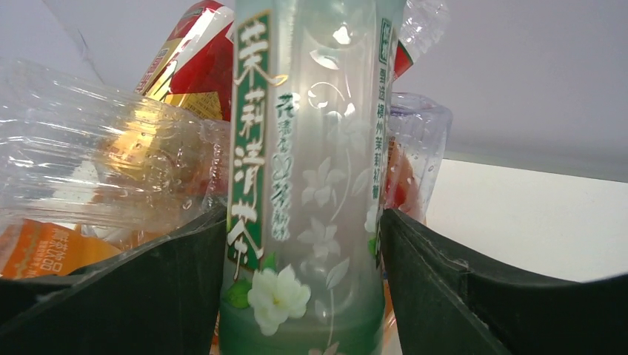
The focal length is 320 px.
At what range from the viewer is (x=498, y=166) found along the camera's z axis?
502 mm

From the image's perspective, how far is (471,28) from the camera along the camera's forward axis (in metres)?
0.407

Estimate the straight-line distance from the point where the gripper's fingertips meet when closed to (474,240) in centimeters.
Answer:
36.1

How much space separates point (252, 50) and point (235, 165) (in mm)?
37

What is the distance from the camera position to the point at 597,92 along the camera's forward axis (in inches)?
16.44

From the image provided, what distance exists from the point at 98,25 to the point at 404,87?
1.908 ft

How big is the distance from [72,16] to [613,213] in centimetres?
95.2

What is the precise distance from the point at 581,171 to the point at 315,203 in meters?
0.559

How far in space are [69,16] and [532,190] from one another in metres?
0.865

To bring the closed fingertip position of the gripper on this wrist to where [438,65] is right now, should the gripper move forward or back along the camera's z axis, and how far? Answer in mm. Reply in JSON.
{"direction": "forward", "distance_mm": 308}

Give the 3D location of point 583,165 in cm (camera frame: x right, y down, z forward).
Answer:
(41.9, -1.7, 48.5)

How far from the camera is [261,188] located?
102 millimetres

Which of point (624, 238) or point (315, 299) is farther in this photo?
point (624, 238)

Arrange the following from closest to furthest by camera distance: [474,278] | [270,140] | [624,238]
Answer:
[474,278], [270,140], [624,238]

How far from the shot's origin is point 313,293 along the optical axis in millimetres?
101

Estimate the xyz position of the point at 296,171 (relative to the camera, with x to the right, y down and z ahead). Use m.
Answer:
(-0.005, -0.001, 0.100)

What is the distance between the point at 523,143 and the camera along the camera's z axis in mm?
503

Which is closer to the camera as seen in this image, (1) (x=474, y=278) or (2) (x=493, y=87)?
(1) (x=474, y=278)

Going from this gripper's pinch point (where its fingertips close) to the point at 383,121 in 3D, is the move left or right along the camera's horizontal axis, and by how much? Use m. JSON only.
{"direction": "right", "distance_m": 0.027}

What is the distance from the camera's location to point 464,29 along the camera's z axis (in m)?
0.410

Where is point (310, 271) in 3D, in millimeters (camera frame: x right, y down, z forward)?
(0, 30, 101)

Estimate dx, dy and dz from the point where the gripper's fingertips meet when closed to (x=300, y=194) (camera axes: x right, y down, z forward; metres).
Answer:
(-0.001, -0.013, -0.049)

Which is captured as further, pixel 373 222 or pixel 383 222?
pixel 383 222

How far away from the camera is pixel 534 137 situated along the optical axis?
49.0 cm

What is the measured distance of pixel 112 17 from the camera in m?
0.577

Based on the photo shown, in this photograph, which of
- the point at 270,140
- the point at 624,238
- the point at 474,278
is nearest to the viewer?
the point at 474,278

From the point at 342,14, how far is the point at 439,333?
96 millimetres
